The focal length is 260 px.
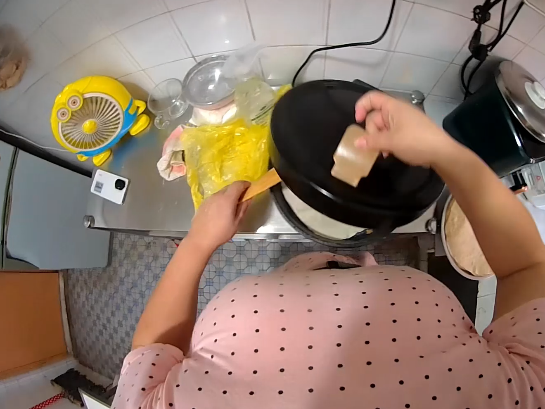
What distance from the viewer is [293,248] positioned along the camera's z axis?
1.364 meters

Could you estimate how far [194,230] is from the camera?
14.83 inches

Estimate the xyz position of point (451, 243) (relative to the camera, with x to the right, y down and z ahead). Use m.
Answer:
(0.397, 0.087, 0.465)

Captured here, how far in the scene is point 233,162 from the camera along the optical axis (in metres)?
0.577

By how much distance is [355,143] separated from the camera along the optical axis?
294 millimetres

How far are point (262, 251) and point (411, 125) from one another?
3.808ft

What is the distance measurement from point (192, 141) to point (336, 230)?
36.3cm

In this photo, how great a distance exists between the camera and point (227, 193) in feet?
1.285

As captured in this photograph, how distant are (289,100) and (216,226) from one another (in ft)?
0.725

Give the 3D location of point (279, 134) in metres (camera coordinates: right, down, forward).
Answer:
(0.007, -0.095, 0.337)

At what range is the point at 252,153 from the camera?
1.821 feet

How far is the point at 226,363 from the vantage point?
190mm

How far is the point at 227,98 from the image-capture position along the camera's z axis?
50.0 cm

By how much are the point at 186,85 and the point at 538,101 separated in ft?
2.602

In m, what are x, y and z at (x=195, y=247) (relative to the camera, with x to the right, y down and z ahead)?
(-0.115, 0.062, 0.363)

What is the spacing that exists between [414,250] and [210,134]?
1264 millimetres

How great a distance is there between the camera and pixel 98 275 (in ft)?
4.821
